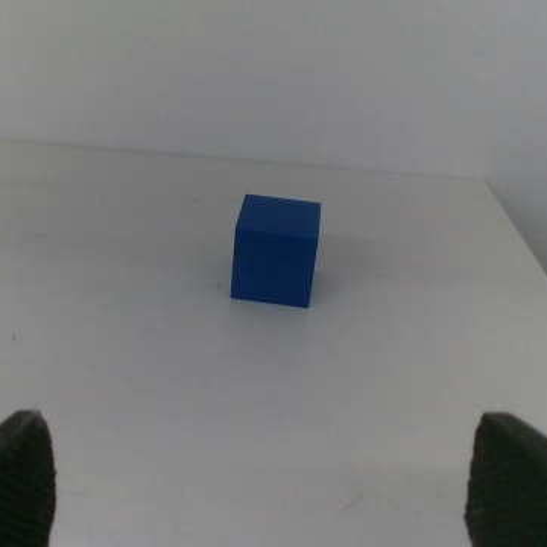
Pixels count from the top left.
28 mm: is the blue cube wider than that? yes
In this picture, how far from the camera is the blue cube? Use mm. 421 mm
